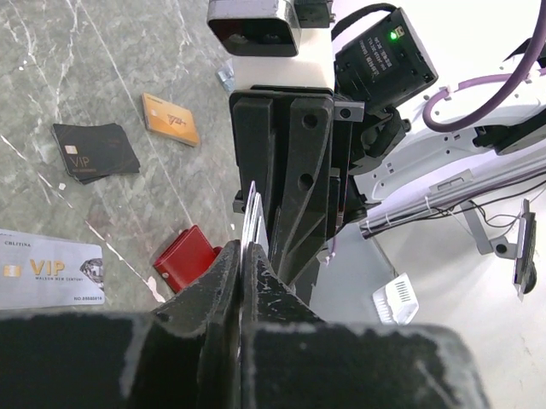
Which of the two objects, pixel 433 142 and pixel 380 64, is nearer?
pixel 380 64

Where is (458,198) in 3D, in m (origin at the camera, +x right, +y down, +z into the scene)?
(0.458, -0.016, 0.921)

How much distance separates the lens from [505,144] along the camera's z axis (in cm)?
45.2

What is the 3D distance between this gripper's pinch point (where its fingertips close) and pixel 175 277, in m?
0.259

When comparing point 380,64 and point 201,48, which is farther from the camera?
point 201,48

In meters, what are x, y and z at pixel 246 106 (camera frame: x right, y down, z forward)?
(-0.015, -0.053, 0.201)

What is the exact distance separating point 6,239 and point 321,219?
236 millimetres

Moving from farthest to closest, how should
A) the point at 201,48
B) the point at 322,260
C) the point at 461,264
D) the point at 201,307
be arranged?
1. the point at 461,264
2. the point at 322,260
3. the point at 201,48
4. the point at 201,307

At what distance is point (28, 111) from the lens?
0.328m

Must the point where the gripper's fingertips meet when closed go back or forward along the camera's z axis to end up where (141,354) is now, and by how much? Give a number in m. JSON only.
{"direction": "back", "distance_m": 0.115}

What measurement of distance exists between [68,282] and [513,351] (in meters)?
1.775

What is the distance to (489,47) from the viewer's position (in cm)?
74.5

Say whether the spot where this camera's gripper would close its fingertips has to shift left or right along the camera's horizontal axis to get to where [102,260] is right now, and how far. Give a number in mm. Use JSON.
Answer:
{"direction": "left", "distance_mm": 146}

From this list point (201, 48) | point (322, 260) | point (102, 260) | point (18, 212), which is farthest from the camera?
point (322, 260)

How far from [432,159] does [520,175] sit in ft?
1.565

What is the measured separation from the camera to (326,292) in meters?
0.689

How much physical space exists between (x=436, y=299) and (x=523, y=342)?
42.9 cm

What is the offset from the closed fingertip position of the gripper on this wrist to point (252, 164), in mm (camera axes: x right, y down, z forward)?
(-1, -42, 62)

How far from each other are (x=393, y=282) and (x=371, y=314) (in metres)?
0.157

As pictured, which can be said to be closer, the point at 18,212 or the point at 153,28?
the point at 18,212

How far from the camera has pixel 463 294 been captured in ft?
4.508

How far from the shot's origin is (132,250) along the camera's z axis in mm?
365

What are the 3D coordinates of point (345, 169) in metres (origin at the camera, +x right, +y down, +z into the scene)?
(0.046, -0.022, 0.236)

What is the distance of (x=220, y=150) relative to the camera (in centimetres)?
58.0

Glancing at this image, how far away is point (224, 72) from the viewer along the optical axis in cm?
67.8

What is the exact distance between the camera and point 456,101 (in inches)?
14.31

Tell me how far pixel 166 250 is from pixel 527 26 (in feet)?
2.579
